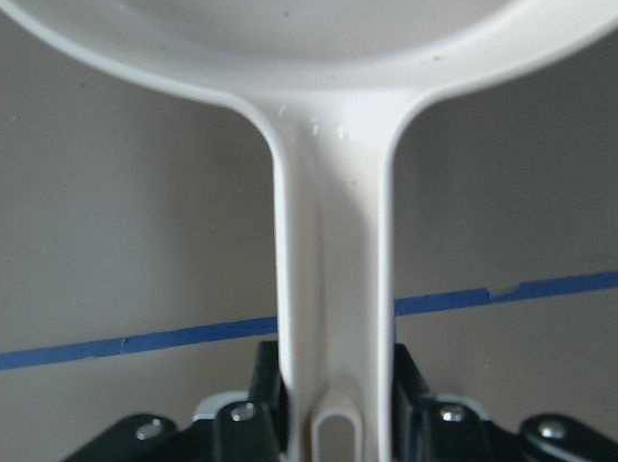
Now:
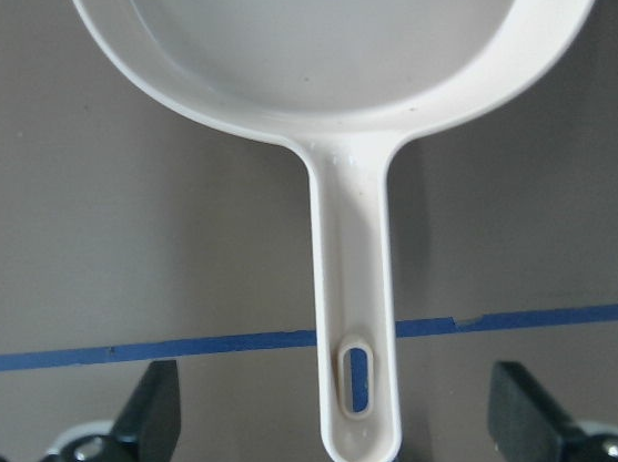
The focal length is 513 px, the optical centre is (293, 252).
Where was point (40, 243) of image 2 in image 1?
[41, 233]
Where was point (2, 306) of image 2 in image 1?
[8, 301]
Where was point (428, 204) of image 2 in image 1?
[457, 167]
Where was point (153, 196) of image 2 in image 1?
[158, 176]
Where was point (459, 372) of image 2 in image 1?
[495, 346]
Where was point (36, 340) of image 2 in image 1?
[46, 335]
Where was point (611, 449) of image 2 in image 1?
on the gripper
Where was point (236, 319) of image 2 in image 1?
[255, 302]
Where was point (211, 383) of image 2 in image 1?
[232, 370]
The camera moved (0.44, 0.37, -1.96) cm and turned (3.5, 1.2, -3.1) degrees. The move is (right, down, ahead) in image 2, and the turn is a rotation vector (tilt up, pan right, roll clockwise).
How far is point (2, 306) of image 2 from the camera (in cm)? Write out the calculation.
Same point in image 1: (8, 301)
Lens distortion: small
Without the rotation = (8, 301) rotated by (-3.5, -1.2, 3.1) degrees = (-11, 317)
Disparity in x = -11 - 2 = -13 px
Pixels from centre = -11 - 293 = -304 px
Depth = (focal length * move right - pixels from centre * move ahead) / disparity = (513 * 0.44 - (-304) * (-1.96)) / (-13) = (225.72 - 595.84) / (-13) = -370.12 / (-13) = 28.5 cm
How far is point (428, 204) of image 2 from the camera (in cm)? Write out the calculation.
Same point in image 1: (457, 167)
Lens distortion: small
Without the rotation = (457, 167) rotated by (-3.5, -1.2, 3.1) degrees = (447, 208)
Disparity in x = 447 - 428 = 19 px
Pixels from centre = 447 - 293 = 154 px
Depth = (focal length * move right - pixels from centre * move ahead) / disparity = (513 * 0.44 - 154 * (-1.96)) / 19 = (225.72 - (-301.84)) / 19 = 527.56 / 19 = 27.8 cm
